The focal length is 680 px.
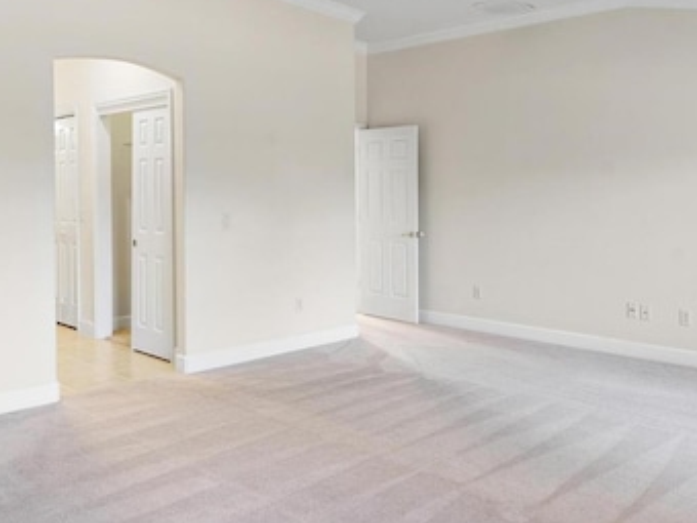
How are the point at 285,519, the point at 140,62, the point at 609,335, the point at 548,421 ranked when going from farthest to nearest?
the point at 609,335 > the point at 140,62 > the point at 548,421 > the point at 285,519

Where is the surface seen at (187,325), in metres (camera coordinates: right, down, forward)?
(-1.21, 0.47, 5.31)

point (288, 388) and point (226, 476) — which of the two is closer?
point (226, 476)

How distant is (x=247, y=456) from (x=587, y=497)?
1.72 m

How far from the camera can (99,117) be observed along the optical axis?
21.0 feet

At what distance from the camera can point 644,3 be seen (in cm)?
522

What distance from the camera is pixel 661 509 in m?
2.97

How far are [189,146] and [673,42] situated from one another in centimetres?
393

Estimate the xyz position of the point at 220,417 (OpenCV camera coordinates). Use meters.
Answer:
(-0.77, 0.94, 4.30)

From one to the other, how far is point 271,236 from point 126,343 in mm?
1765

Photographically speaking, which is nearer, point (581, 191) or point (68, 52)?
point (68, 52)

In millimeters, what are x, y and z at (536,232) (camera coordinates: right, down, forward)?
(1760, -273, 6185)

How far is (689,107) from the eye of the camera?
5111mm

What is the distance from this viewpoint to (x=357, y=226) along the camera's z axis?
766 centimetres

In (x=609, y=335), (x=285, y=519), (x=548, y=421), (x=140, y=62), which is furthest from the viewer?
(x=609, y=335)

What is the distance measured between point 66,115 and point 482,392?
15.9 feet

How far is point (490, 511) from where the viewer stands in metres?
2.99

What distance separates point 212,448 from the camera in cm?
380

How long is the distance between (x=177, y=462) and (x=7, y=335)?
1609 mm

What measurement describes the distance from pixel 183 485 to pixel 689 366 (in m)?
4.02

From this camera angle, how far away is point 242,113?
5489mm

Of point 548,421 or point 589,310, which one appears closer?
point 548,421

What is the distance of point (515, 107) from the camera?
6244 mm
